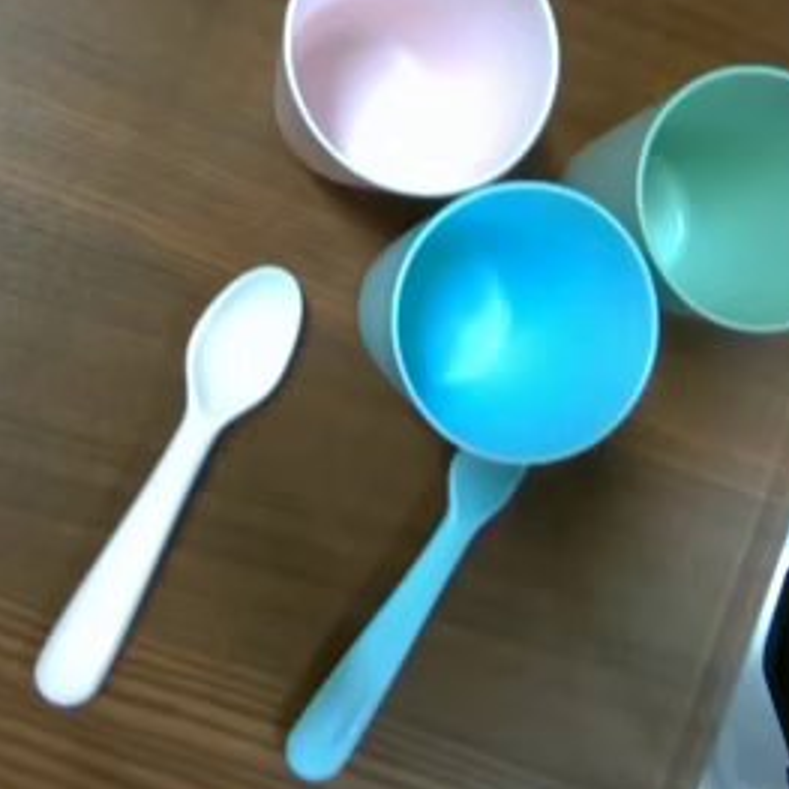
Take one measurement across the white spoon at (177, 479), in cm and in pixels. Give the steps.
Actual span ≈ 16.0 cm
Edges: (70, 707), (278, 268)
Span in the image = √((278 - 70)² + (707 - 268)²) = 486 px
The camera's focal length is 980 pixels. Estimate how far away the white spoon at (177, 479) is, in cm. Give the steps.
Distance = focal length × actual span / span in the image = 980 × 16.0 / 486 = 32.3 cm
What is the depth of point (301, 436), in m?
0.337
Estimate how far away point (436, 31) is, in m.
0.321
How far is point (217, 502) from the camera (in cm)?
33.2
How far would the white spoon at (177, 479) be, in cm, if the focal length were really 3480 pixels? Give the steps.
Distance = focal length × actual span / span in the image = 3480 × 16.0 / 486 = 114.6 cm
